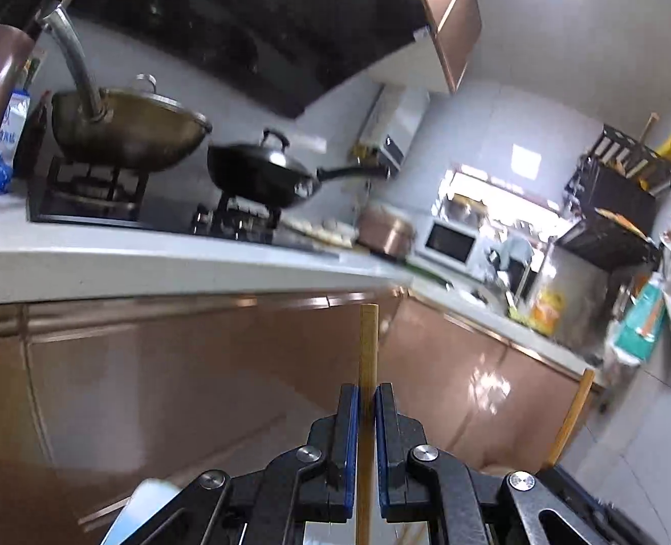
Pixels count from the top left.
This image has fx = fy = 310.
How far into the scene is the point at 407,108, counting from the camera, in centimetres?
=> It's about 142.6 cm away.
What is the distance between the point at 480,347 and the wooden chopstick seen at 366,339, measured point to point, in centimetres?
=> Estimated: 107.1 cm.
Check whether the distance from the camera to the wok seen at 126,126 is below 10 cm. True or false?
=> False.
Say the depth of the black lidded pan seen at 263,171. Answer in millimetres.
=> Roughly 653 mm from the viewpoint.
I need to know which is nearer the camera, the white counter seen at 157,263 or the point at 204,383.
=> Pretty sure it's the white counter seen at 157,263.
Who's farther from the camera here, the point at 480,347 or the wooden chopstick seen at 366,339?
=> The point at 480,347, by depth.
